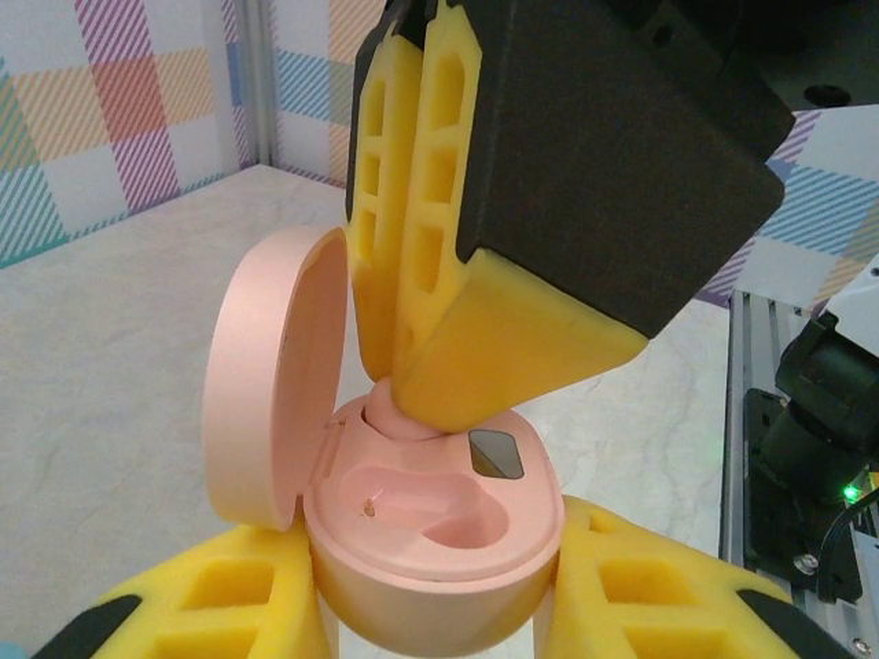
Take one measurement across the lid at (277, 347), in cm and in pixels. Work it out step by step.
Physical span ≈ 4.0 cm
Edges: (248, 522), (297, 227)
Span in pixels = √((297 - 248)² + (522 - 227)²) = 299 px
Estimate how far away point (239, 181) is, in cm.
79.1
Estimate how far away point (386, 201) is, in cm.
9.7
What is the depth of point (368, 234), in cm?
10.6
